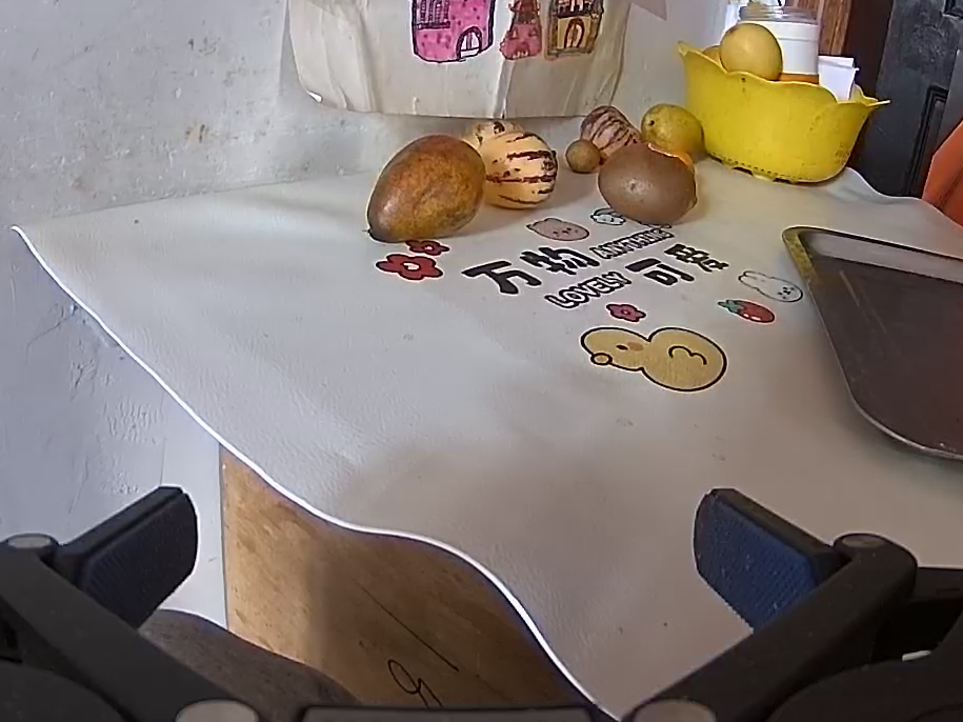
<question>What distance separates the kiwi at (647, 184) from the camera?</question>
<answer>48.4 cm</answer>
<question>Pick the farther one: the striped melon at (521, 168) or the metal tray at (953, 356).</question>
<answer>the striped melon</answer>
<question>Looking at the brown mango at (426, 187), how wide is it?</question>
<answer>5.8 cm</answer>
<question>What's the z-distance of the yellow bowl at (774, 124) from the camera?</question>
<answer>63.8 cm</answer>
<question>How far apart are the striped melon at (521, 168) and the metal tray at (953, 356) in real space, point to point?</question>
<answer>27.8 cm</answer>
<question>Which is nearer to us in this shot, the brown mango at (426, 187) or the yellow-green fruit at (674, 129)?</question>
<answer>the brown mango</answer>
